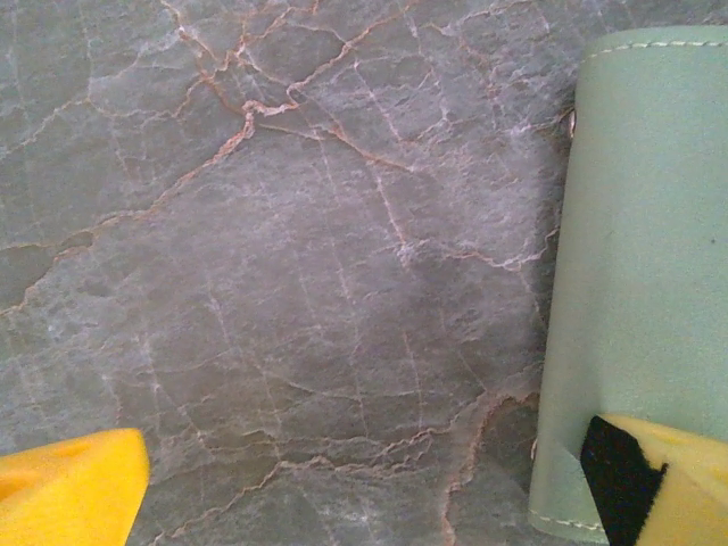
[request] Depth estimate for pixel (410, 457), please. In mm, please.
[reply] It's 109 mm away.
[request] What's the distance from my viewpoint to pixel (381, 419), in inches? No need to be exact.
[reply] Maybe 4 in.
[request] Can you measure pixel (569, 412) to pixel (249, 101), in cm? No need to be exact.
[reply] Roughly 11 cm in a straight line.
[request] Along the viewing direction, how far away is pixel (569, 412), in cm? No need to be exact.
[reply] 10 cm, roughly.
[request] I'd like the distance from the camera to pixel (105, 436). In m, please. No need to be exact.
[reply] The depth is 0.09 m.
